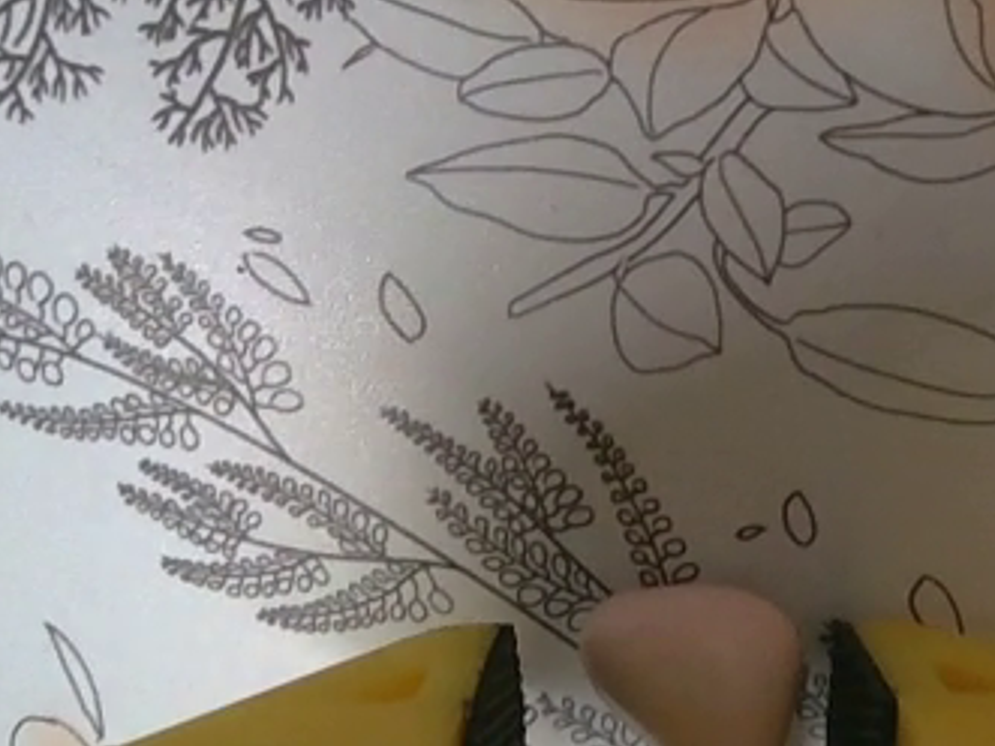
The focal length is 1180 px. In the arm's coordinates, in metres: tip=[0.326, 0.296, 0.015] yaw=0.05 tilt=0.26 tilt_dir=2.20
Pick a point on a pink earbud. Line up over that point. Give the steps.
Pink earbud: at (695, 684)
Where the gripper would land: (681, 675)
Offset right in the picture ≈ 0.001 m
Offset up in the picture ≈ 0.001 m
Picture right, in the arm's axes = (cos(yaw), sin(yaw)) = (cos(0.05), sin(0.05)) = (0.999, 0.050)
Picture up, in the arm's axes = (-sin(yaw), cos(yaw)) = (-0.050, 0.999)
Move = offset right · picture right + offset up · picture up = 0.001 · (0.999, 0.050) + 0.001 · (-0.050, 0.999) = (0.001, 0.001) m
Target = tip + move = (0.326, 0.296) + (0.001, 0.001) = (0.327, 0.297) m
Distance to move = √(0.001² + 0.001²) = 0.001 m
Lined up to begin with (within 0.02 m)? 0.001 < 0.02, so yes
